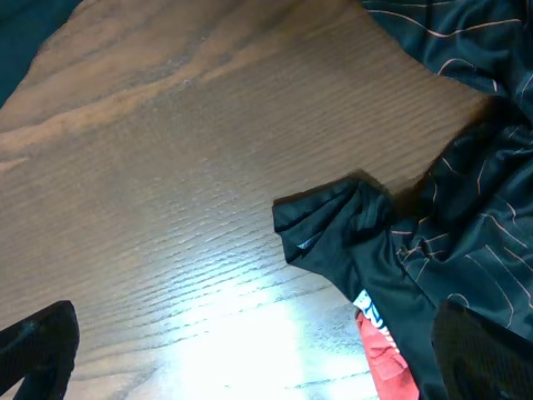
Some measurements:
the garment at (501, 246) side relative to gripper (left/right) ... right
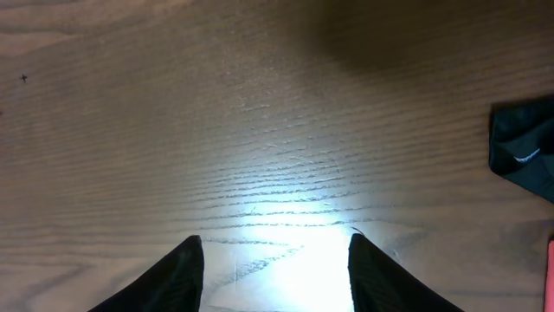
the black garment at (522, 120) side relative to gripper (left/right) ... right
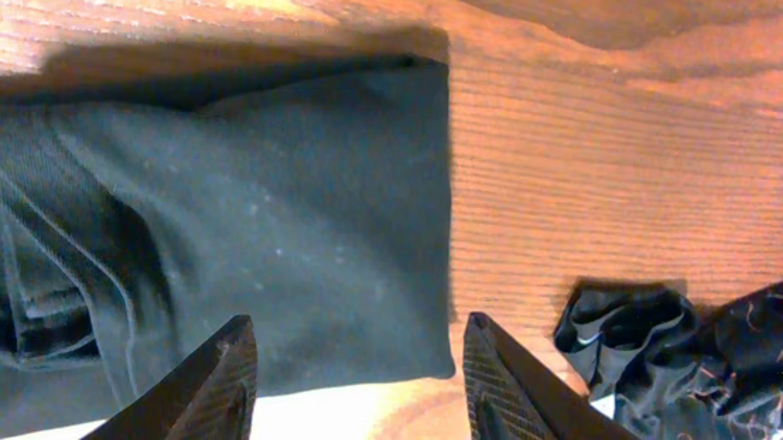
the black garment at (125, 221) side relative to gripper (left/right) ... left
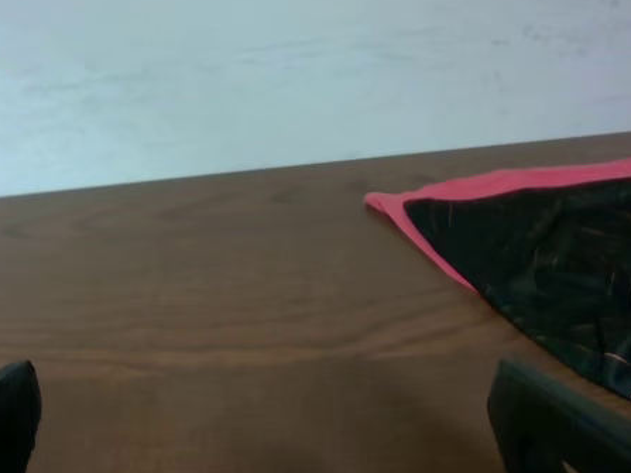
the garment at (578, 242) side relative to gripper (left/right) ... right
